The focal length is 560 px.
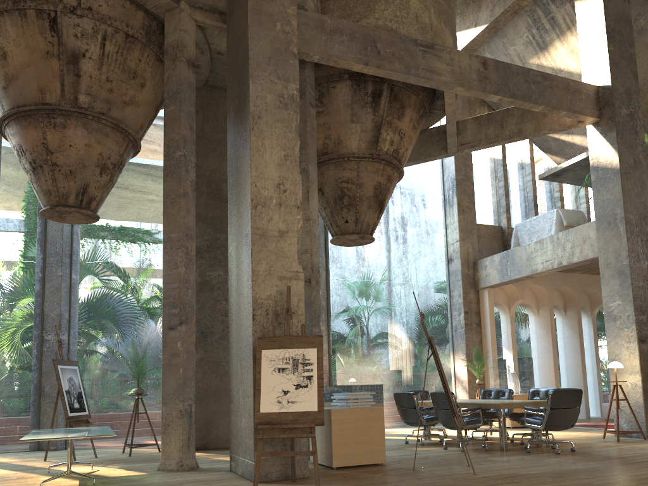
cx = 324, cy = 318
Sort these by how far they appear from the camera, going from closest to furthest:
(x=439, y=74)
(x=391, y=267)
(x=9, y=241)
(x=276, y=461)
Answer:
(x=276, y=461) → (x=439, y=74) → (x=9, y=241) → (x=391, y=267)

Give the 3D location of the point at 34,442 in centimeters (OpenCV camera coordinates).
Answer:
(-1712, 732, 3288)

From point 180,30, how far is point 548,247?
27.0 feet

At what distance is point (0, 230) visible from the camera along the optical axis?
3992cm

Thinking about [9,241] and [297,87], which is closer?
[297,87]

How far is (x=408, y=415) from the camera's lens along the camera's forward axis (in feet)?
30.7

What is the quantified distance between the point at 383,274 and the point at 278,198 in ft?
151

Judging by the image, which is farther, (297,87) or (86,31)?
(86,31)

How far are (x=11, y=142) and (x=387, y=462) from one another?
22.8 feet

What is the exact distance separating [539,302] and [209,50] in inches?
405

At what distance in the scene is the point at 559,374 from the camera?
5489cm

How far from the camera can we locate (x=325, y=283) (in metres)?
12.8

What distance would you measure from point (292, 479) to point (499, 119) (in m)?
8.47

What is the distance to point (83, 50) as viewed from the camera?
295 inches

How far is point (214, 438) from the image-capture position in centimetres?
961

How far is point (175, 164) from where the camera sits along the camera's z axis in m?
7.53

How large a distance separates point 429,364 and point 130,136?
4530cm

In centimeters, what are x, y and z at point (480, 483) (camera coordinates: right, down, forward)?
(155, 164, 550)

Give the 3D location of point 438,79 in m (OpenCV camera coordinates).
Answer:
(1.81, -3.76, 8.75)

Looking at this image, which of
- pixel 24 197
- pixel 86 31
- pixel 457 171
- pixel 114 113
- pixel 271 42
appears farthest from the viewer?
pixel 24 197

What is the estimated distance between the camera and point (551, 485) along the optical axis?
529cm

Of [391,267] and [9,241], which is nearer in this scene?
[9,241]

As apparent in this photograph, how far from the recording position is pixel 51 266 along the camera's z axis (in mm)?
10536
